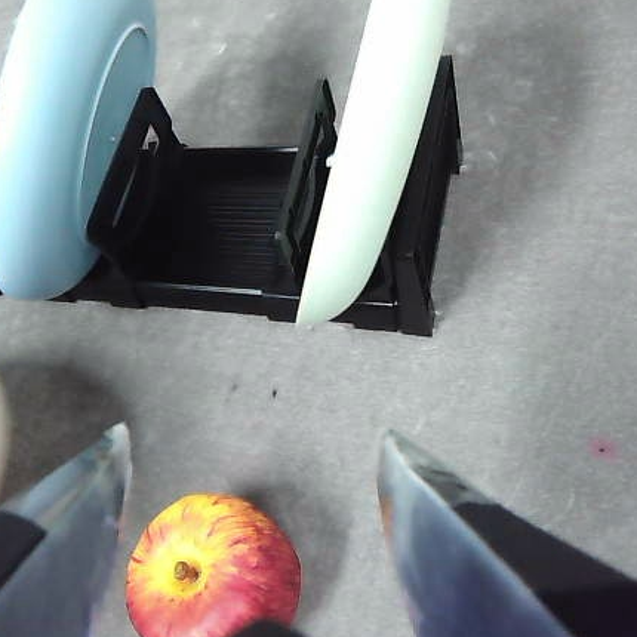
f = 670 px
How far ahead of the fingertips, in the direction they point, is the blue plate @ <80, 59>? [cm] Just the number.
19
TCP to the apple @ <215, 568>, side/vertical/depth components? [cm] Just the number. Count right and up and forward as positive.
-2, -12, 10
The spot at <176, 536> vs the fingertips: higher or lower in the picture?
lower
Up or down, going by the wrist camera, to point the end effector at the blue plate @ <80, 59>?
up
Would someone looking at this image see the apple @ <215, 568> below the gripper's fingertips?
yes
